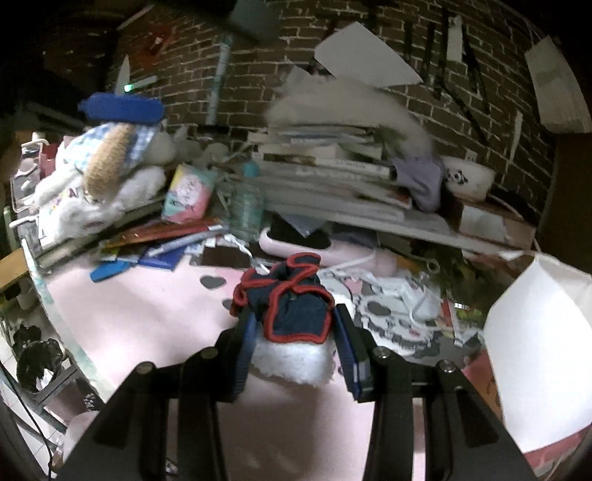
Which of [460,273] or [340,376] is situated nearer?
[340,376]

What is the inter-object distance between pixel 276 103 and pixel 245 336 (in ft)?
1.604

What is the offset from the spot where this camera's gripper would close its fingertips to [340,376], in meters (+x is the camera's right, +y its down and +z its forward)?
(0.036, 0.066, 0.034)

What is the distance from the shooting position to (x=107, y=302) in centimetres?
16.8

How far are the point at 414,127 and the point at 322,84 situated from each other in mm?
229

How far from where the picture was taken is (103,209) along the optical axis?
20.6cm

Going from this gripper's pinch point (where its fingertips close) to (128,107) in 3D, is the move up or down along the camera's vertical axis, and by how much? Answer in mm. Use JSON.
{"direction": "up", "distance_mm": 126}

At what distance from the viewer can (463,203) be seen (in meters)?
0.269

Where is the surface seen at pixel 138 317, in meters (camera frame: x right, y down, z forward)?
(-0.146, 0.062, 0.168)

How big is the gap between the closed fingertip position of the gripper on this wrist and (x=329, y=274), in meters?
0.176

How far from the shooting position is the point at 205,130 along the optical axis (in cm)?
50.5

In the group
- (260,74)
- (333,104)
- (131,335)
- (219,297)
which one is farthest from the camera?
(260,74)

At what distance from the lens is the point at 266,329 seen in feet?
0.320

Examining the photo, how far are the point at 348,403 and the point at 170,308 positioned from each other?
0.179 meters

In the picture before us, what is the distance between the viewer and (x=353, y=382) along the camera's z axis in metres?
0.068

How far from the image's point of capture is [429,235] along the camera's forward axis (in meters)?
0.275

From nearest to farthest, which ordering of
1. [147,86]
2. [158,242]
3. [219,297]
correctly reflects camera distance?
[219,297]
[158,242]
[147,86]

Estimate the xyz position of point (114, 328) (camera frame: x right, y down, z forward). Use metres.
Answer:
(-0.164, 0.070, 0.146)

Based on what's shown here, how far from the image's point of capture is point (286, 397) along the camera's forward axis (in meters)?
0.139

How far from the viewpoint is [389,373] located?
63mm

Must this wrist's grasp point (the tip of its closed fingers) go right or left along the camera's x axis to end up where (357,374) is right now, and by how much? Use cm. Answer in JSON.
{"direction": "right", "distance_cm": 2.0}

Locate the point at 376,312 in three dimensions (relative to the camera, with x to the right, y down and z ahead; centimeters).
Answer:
(9.4, 7.1, 24.4)

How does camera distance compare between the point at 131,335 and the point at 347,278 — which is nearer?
the point at 131,335

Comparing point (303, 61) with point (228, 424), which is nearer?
point (228, 424)

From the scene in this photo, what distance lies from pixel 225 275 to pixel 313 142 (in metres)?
0.249

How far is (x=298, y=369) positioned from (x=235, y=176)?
375mm

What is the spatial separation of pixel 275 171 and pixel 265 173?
2.3 cm
